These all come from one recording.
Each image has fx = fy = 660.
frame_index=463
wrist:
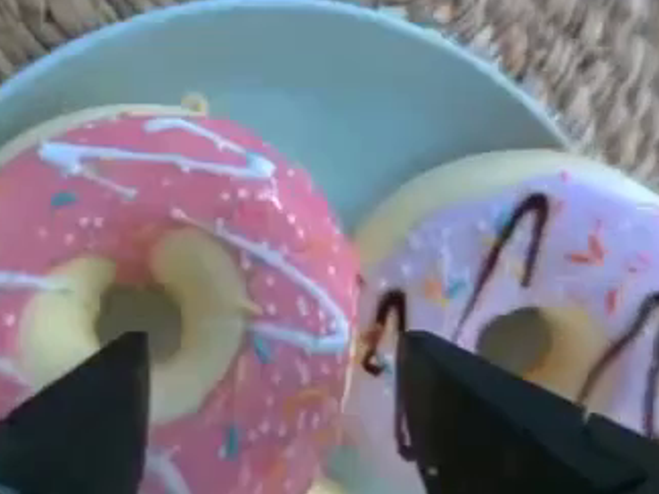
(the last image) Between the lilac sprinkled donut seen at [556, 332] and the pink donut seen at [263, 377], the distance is 68 mm.
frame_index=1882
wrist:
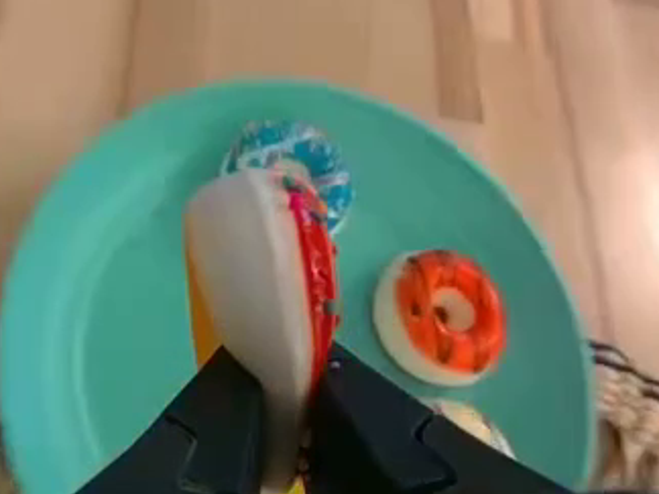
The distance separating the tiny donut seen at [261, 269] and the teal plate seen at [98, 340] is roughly 133 mm.
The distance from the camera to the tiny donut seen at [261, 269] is 92 mm.
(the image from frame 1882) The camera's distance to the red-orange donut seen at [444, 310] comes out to 240 mm.
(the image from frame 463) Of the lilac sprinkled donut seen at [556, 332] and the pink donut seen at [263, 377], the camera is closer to the pink donut.
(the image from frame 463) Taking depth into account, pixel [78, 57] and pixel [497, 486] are 100 mm apart.
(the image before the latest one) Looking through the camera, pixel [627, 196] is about 137 mm away.
